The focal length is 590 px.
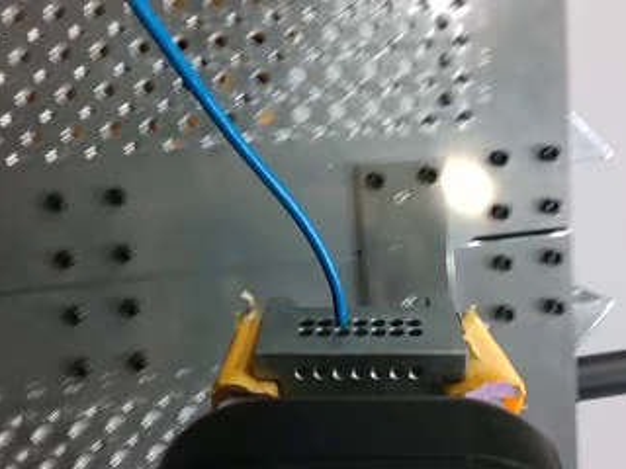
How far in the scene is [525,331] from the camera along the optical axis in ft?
1.13

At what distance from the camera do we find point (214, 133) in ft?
1.06

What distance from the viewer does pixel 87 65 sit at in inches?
12.39

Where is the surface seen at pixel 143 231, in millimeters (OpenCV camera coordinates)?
(-91, -1, 326)

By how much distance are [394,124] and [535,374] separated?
172 millimetres

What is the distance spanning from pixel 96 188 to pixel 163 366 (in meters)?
0.10

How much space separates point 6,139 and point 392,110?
20.2 centimetres

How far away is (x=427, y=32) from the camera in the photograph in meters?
0.32

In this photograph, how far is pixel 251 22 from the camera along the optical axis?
12.44 inches

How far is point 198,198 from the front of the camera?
1.067 feet

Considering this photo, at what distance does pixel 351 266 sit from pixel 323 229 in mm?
26

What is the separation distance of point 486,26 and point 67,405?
1.022 ft

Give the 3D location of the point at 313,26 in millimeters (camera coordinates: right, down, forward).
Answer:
(1, -111, 318)

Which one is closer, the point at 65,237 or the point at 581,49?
the point at 65,237

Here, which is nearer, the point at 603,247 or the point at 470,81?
the point at 470,81

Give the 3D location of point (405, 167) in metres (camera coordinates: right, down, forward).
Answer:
(0.051, -0.037, 0.324)

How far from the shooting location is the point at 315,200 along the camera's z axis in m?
0.33

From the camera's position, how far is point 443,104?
0.33 m

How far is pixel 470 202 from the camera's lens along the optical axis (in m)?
0.33

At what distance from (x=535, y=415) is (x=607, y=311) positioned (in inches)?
3.20

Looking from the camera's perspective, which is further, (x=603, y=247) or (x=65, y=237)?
(x=603, y=247)
